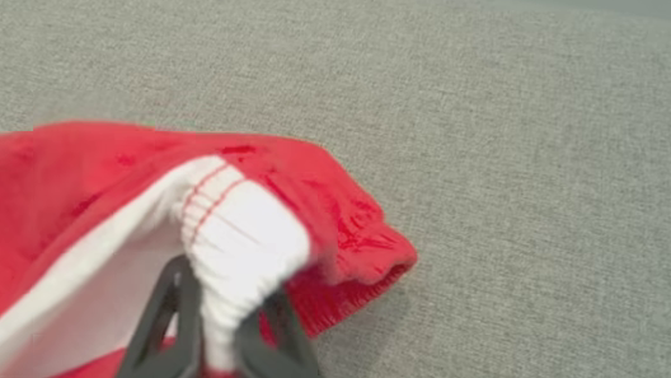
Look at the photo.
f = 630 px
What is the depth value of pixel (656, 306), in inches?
9.3
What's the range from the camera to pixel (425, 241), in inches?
9.6
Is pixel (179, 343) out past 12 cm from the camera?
no
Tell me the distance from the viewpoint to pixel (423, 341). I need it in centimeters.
21.9
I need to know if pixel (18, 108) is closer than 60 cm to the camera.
yes
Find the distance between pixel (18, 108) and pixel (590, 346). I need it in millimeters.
255
